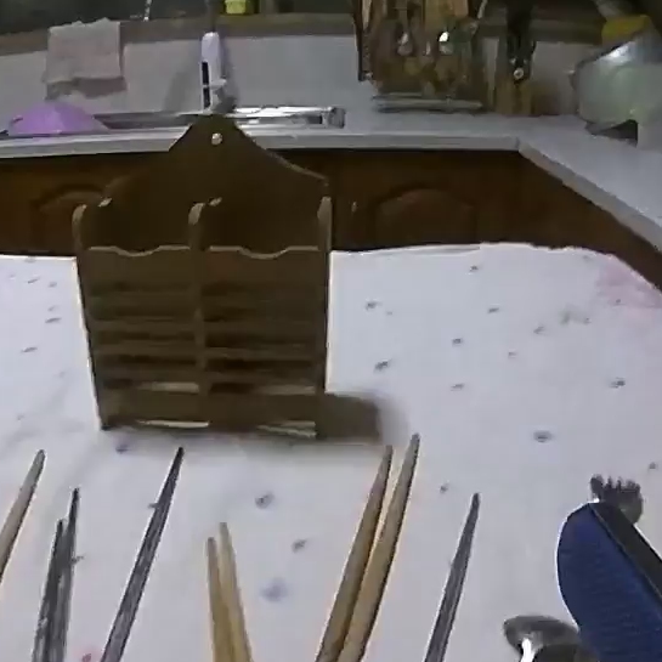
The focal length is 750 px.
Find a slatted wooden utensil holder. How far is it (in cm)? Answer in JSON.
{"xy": [203, 256], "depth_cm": 41.6}
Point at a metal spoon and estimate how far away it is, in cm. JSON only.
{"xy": [541, 640], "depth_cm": 26.3}
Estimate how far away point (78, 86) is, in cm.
197.5
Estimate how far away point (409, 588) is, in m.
0.31
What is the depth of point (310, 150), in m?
1.43
